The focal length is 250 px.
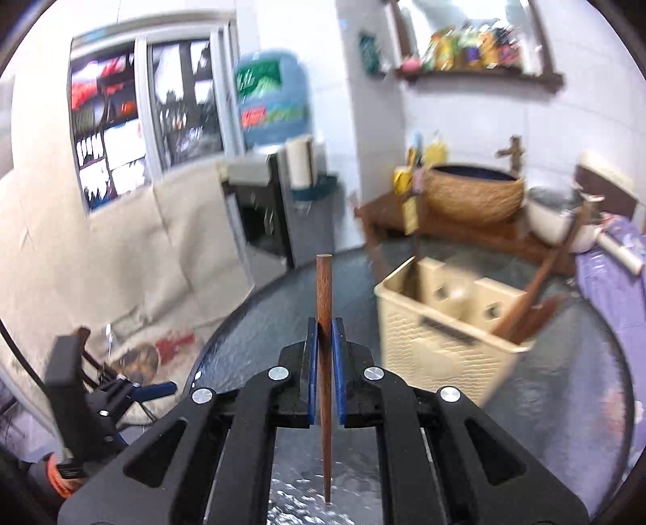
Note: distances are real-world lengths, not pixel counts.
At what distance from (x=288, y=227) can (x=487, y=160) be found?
0.903m

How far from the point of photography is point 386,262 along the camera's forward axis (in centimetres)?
56.1

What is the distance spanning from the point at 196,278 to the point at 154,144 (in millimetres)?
624

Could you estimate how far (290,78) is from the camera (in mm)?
744

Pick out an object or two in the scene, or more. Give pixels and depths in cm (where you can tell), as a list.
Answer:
- round glass table (544, 404)
- basket (439, 323): 17.7 cm
- long brown wooden chopstick (324, 291): 12.2 cm

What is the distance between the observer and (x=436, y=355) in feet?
0.633

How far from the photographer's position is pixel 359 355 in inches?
3.78

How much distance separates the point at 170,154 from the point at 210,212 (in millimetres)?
340

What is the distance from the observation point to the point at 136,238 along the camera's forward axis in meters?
0.788

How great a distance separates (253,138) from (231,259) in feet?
1.884

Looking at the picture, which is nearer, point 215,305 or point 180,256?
point 180,256

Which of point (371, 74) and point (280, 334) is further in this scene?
point (371, 74)

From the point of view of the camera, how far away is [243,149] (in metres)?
1.061

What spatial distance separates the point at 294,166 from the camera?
0.794 meters

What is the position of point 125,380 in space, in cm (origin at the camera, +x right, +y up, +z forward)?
(-23.9, -14.4, 20.1)

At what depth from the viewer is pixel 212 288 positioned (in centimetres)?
109.8

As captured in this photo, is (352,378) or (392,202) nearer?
(352,378)

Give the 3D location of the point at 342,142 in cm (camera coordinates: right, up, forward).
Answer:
(7.3, 45.2, 87.6)
